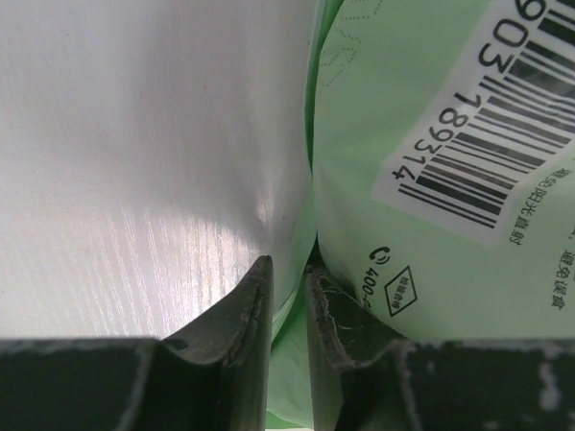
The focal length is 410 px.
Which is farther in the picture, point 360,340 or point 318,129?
point 318,129

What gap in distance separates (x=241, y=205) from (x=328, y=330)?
7.0 centimetres

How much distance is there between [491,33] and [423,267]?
0.07m

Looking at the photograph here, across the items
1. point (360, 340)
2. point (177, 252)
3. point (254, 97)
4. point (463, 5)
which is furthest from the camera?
point (177, 252)

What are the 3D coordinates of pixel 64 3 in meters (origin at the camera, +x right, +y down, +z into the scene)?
(-0.053, -0.050, 0.098)

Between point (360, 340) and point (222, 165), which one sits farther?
point (222, 165)

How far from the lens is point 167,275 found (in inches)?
6.01

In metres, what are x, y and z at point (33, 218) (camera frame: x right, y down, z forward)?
(-0.079, 0.001, 0.129)

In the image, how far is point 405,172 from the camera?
0.389 feet

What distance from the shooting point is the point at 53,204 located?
0.417 feet

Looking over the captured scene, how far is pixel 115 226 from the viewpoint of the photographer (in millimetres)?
136

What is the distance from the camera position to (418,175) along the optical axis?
11.7 cm

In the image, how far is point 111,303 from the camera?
0.15 m

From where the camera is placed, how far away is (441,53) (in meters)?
0.11

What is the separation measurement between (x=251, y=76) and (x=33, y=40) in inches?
2.15

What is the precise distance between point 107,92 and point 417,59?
84 millimetres

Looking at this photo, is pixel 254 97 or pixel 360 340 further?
pixel 254 97

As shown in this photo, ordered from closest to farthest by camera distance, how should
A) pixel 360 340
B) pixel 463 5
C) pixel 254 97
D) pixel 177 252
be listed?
pixel 360 340
pixel 463 5
pixel 254 97
pixel 177 252

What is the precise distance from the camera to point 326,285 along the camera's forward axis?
11.1cm

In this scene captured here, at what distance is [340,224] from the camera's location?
0.13m

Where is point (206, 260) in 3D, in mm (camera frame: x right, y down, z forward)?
(-30, 17, 152)

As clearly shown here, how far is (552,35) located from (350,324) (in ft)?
0.26

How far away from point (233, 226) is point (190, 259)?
2.1cm
